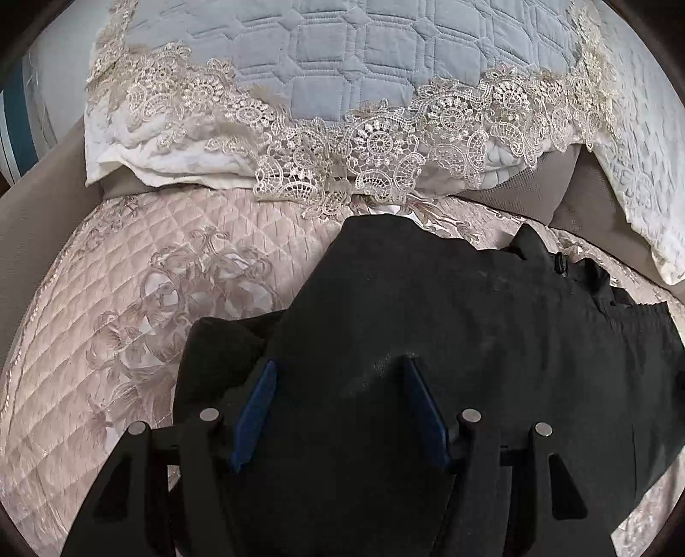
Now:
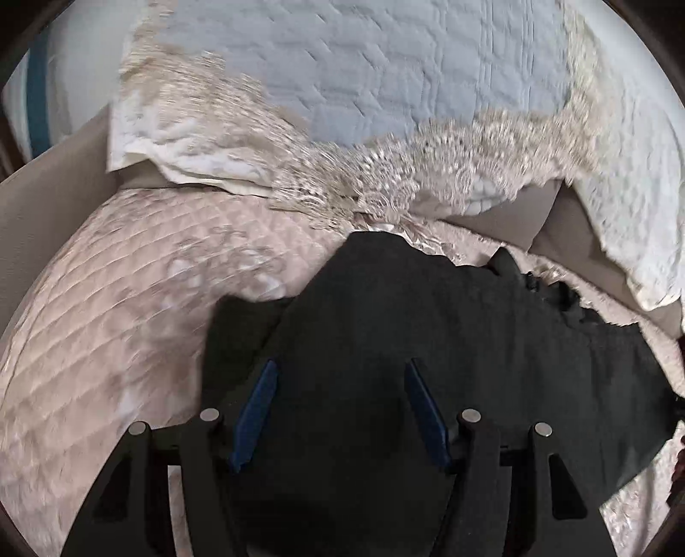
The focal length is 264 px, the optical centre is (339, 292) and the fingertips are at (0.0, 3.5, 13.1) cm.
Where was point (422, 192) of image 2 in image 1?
[428, 165]
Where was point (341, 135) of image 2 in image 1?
[327, 108]
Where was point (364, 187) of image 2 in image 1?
[360, 165]
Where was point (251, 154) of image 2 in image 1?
[227, 144]
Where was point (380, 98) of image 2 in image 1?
[367, 62]
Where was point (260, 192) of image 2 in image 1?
[244, 183]
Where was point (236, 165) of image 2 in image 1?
[213, 157]
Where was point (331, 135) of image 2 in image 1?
[314, 109]
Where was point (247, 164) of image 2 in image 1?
[224, 155]
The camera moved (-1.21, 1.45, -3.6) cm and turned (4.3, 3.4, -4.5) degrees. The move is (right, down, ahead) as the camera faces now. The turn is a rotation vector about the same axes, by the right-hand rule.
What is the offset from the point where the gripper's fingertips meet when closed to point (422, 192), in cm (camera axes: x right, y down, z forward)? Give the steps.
Same point in image 1: (428, 165)
Lens distortion: too large to triangulate
Estimated depth ≈ 26.1 cm
Right of the camera ≈ 9.0 cm
Down from the camera ≈ -10.9 cm
From the fingertips = (right, down, depth) − fingertips = (9.0, -10.9, 26.1) − (0.0, 3.5, 13.1) = (9.0, -14.4, 13.0) cm
If I closed now, would that point be between the fingertips? no
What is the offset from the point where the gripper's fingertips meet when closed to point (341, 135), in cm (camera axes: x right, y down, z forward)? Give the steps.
Same point in image 1: (327, 108)
Lens distortion: large, but it has little effect on this depth
With the camera's turn undone = (327, 108) rotated by (-4.3, -3.4, 4.5) degrees = (325, 135)
Parallax in x = 325 − 341 = -16 px
Pixels from centre = 325 − 339 = -14 px
Depth = (focal length × move right − pixels from centre × move ahead) / parallax = (264 × (-1.21) − (-14) × (-3.6)) / (-16) = (-319.44 − 50.4) / (-16) = -369.84 / (-16) = 23.1 cm
Right of the camera ≈ 0.2 cm
Down from the camera ≈ -15.7 cm
From the fingertips = (right, down, depth) − fingertips = (0.2, -15.7, 23.1) − (0.0, 3.5, 13.1) = (0.2, -19.2, 10.0) cm
If I closed now, would that point be between the fingertips? no
